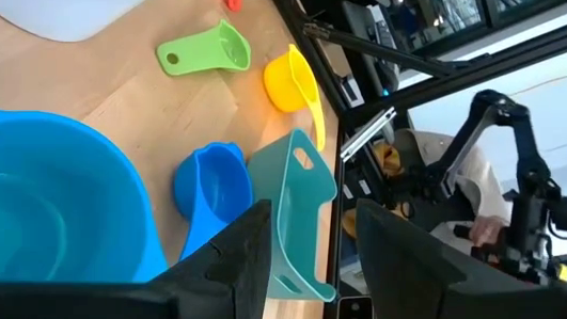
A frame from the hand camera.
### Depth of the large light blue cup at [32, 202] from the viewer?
About 0.166m

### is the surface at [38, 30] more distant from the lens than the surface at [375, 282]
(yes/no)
Yes

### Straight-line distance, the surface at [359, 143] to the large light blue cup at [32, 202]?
About 0.576m

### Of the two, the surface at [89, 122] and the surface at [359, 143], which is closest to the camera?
The surface at [89, 122]

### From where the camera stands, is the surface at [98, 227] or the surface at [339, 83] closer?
The surface at [98, 227]

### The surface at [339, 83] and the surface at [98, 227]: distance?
About 0.626m

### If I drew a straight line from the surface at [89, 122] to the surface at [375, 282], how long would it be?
About 0.197m

